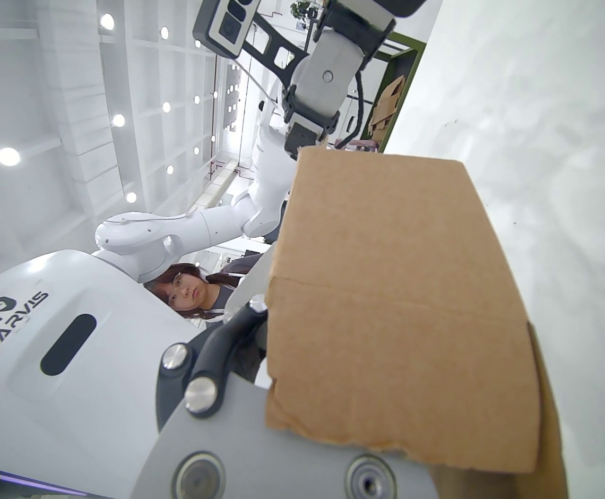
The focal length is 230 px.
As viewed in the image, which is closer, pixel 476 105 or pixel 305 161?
pixel 305 161

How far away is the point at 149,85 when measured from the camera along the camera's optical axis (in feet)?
13.476

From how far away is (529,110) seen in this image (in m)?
0.218

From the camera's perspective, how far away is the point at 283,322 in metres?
0.062

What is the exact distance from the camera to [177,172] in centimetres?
559.7

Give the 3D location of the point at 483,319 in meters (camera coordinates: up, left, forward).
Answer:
(-0.024, -0.058, 0.064)

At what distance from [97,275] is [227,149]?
6.856 meters

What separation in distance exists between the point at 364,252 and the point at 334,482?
0.190ft

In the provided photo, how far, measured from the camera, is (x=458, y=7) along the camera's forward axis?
0.339 meters

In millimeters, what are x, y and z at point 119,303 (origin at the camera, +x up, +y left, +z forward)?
(-84, 229, 290)

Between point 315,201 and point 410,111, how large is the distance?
51.8 cm

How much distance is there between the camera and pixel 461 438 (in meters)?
0.047

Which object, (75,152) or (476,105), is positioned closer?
(476,105)

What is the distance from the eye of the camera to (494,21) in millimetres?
264

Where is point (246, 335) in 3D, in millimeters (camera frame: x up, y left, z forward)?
(-32, 16, 75)

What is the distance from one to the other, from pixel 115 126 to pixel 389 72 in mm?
4759

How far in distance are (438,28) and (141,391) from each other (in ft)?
2.478

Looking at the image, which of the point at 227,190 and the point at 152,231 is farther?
the point at 227,190

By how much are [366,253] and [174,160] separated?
249.13 inches

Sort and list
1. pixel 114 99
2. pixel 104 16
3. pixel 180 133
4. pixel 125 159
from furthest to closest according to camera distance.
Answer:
pixel 180 133 → pixel 125 159 → pixel 114 99 → pixel 104 16

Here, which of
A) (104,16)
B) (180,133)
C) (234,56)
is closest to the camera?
(234,56)

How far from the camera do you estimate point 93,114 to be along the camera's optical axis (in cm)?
333.3

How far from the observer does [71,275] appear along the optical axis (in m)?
0.271
